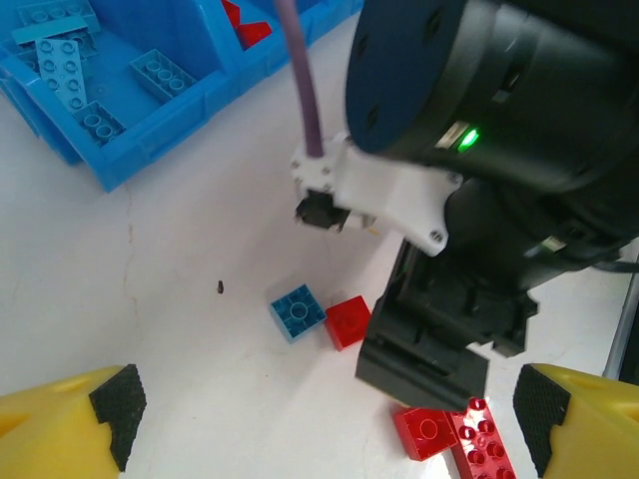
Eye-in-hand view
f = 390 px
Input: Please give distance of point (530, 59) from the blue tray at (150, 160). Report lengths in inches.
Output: 12.4 inches
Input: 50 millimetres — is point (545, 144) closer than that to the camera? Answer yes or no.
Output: no
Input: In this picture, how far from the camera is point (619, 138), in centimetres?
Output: 9.5 centimetres
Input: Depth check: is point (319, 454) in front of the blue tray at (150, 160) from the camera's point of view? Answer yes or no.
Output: yes
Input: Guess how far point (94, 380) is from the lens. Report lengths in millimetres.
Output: 82 millimetres
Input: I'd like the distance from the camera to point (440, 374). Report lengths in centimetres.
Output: 18.0 centimetres
